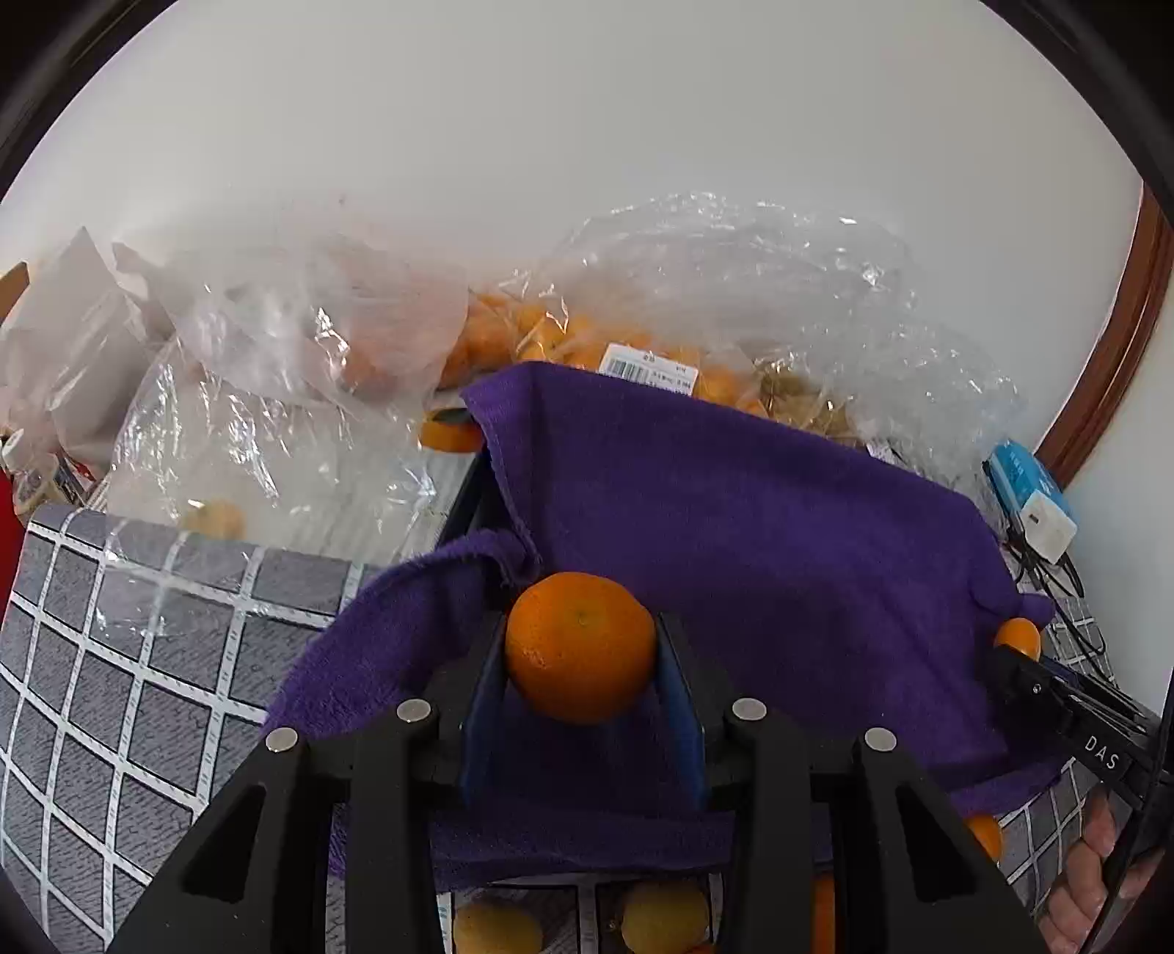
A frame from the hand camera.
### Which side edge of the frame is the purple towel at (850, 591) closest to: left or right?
right

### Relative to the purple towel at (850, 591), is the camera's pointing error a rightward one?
no

